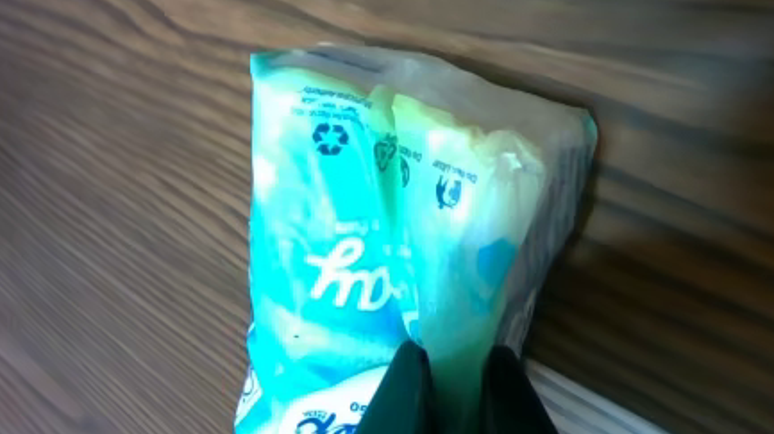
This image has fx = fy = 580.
the bag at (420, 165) fingertip range ... 3.9 centimeters
